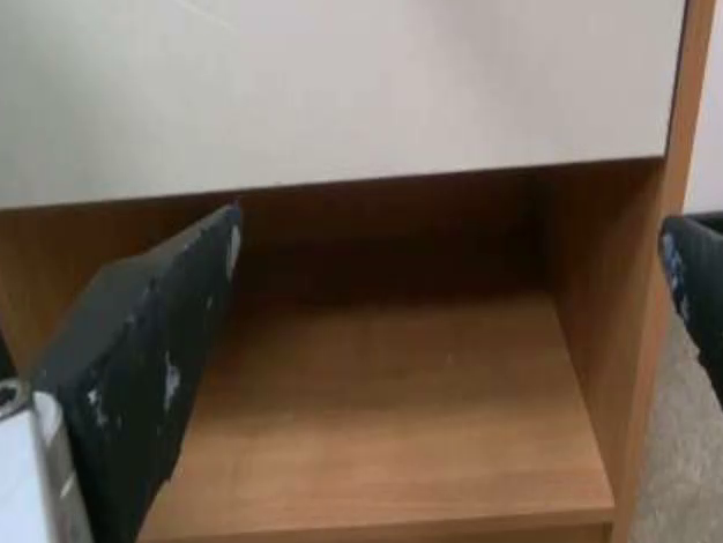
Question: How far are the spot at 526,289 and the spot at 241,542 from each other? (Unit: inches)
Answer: Around 13.0 in.

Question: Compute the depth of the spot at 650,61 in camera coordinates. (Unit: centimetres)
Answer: 26.6 cm or so.

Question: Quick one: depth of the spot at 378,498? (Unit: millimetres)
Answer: Depth: 445 mm.

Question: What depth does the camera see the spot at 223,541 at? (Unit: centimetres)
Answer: The camera is 44.5 cm from the spot at 223,541.

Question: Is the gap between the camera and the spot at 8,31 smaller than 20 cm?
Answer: no

